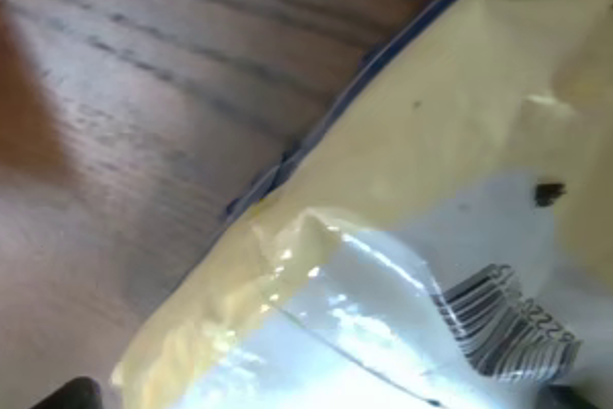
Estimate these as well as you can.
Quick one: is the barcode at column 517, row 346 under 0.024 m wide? yes
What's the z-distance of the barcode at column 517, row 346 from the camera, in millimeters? Close to 83 mm.
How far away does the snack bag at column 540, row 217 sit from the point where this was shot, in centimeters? 8 cm.
